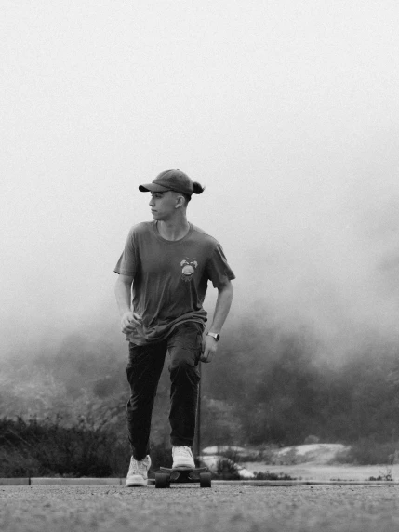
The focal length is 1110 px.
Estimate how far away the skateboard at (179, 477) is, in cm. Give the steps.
Opposite edges: (154, 477), (212, 477)
Real size: about 38.2 cm
Apparent size = 212 - 154 = 58 px
Depth = focal length * real size / apparent size = 1110 * 38.2 / 58 = 731.1 cm
